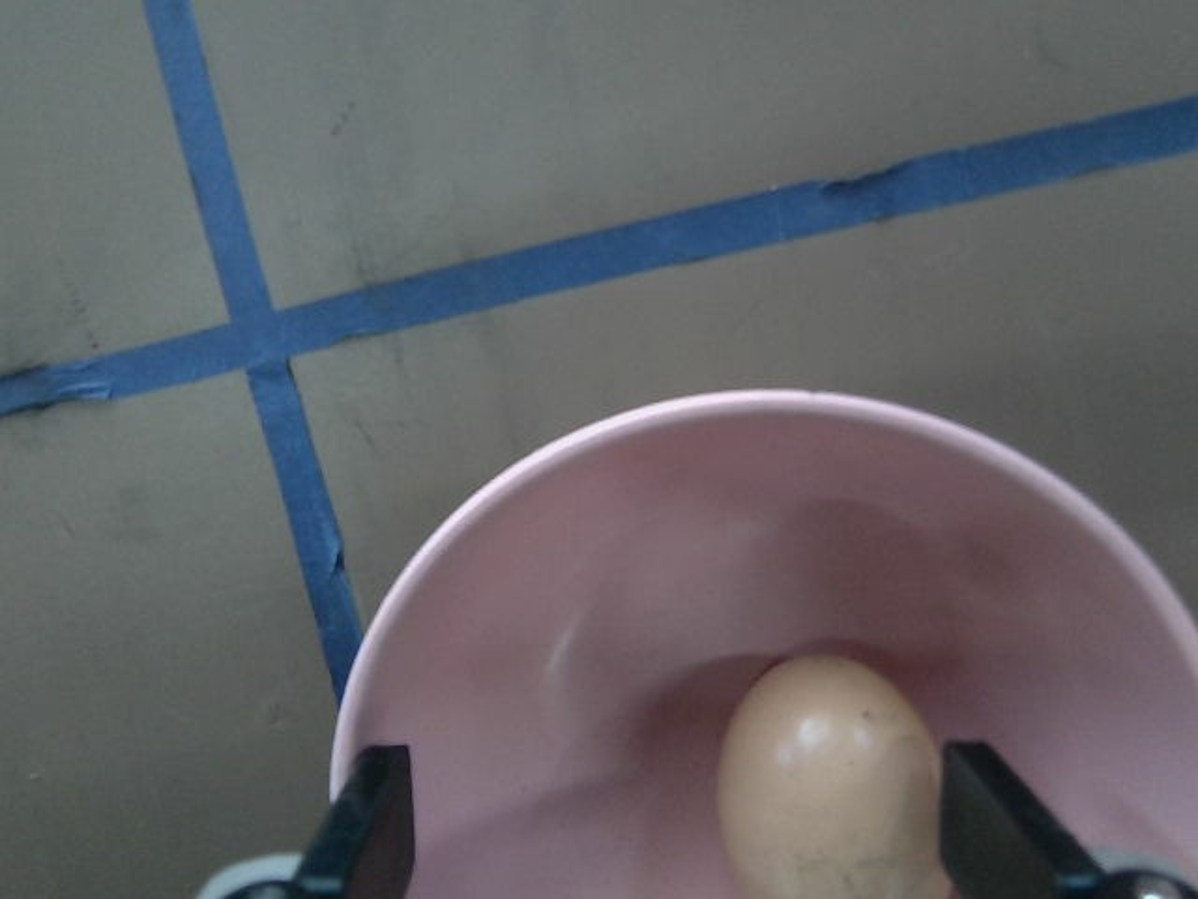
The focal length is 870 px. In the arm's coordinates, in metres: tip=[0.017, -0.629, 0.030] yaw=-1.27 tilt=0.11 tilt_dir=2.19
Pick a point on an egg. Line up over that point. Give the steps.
Egg: pixel (832, 768)
Spot straight below the gripper: (673, 715)
Offset right in the picture ≈ 0.028 m
Offset up in the picture ≈ 0.005 m (as if seen from straight overhead; perspective puts the point's pixel below the landing spot)
Picture right, in the arm's axes = (cos(yaw), sin(yaw)) = (cos(-1.27), sin(-1.27)) = (0.296, -0.955)
Picture up, in the arm's axes = (-sin(yaw), cos(yaw)) = (0.955, 0.296)
Move = offset right · picture right + offset up · picture up = 0.028 · (0.296, -0.955) + 0.005 · (0.955, 0.296) = (0.013, -0.025) m
Target = tip + move = (0.017, -0.629) + (0.013, -0.025) = (0.030, -0.654) m
Length of the move = √(0.013² + (-0.025)²) = 0.028 m
Lined up before the move (within 0.02 m)? 0.028 ≥ 0.02, so no
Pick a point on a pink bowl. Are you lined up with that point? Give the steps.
Pink bowl: pixel (560, 506)
Spot straight below the gripper: (673, 715)
Offset right in the picture ≈ -0.019 m
Offset up in the picture ≈ 0.050 m
Picture right, in the arm's axes = (cos(yaw), sin(yaw)) = (cos(-1.27), sin(-1.27)) = (0.296, -0.955)
Picture up, in the arm's axes = (-sin(yaw), cos(yaw)) = (0.955, 0.296)
Move = offset right · picture right + offset up · picture up = -0.019 · (0.296, -0.955) + 0.050 · (0.955, 0.296) = (0.042, 0.033) m
Target = tip + move = (0.017, -0.629) + (0.042, 0.033) = (0.059, -0.596) m
Length of the move = √(0.042² + 0.033²) = 0.053 m
Lined up (within 0.02 m)? 0.053 ≥ 0.02, so no
